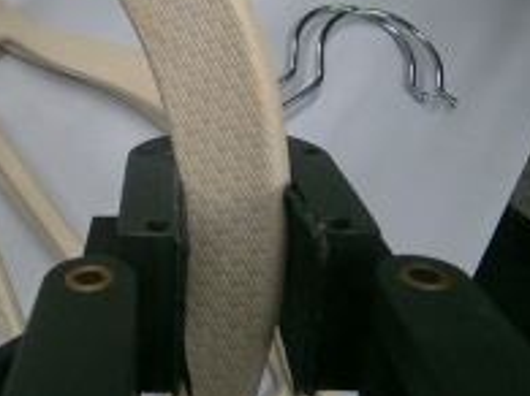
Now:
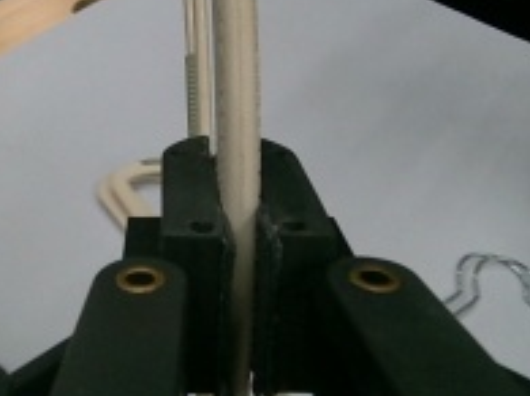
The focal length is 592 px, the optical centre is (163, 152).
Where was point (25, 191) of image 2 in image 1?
out of view
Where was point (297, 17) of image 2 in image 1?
out of view
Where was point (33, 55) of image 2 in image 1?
out of view
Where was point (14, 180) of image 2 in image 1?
out of view
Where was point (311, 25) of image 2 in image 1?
out of view
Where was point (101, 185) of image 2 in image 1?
out of view
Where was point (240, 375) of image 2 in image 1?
on the gripper
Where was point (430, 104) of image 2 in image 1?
out of view
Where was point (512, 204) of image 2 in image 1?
out of view
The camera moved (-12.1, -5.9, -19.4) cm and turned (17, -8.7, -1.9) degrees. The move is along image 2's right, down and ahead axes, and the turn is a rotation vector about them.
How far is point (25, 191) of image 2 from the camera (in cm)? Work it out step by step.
In image 1: out of view, so can't triangulate
Estimated depth ≈ 43.2 cm
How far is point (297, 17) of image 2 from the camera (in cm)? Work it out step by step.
In image 1: out of view, so can't triangulate
Estimated depth ≈ 58.9 cm
